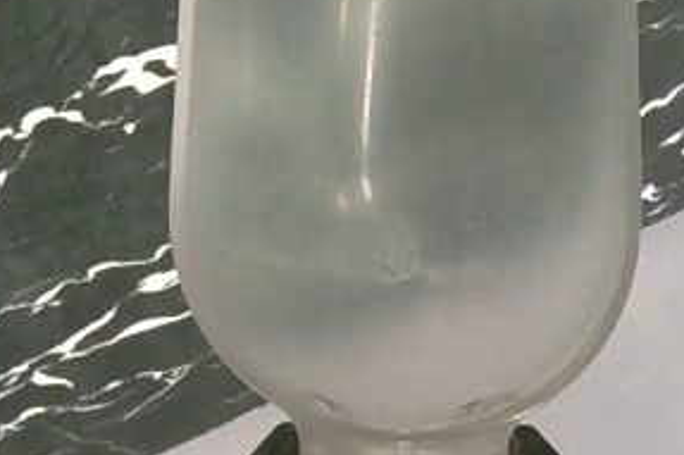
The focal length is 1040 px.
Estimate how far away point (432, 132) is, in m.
0.118
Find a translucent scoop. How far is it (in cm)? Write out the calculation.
Position in the image: (406, 144)
Endpoints: (182, 269), (630, 269)
Apparent span = 630 - 182 = 448 px
Actual span ≈ 5.2 cm
Depth = focal length * actual span / apparent span = 1040 * 5.2 / 448 = 12.1 cm
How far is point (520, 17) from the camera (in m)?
0.117
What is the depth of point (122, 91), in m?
0.290
